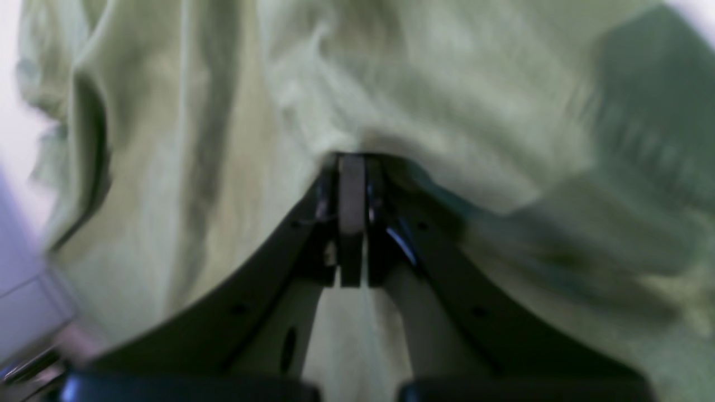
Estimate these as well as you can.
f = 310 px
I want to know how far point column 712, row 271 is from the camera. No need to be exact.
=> 0.07 m.
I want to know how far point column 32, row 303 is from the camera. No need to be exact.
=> 0.53 m.
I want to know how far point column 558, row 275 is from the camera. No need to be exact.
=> 0.09 m.
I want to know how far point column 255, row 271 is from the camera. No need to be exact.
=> 0.07 m.
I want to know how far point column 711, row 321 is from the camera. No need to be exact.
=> 0.08 m.
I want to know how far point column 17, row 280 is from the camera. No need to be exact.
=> 0.52 m.
